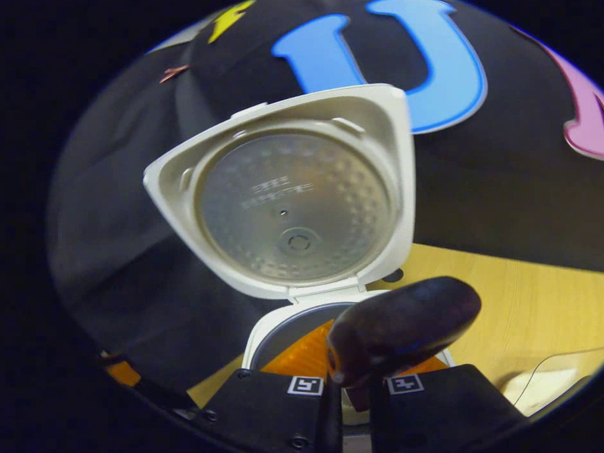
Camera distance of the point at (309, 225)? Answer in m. Close to 0.185 m.
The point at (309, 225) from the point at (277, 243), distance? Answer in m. Approximately 0.039 m.
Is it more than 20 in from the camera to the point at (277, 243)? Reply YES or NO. NO
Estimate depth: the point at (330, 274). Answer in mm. About 223 mm from the camera.
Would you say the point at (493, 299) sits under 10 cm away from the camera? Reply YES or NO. NO
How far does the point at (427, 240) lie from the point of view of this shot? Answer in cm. I'd say 43.2 cm.
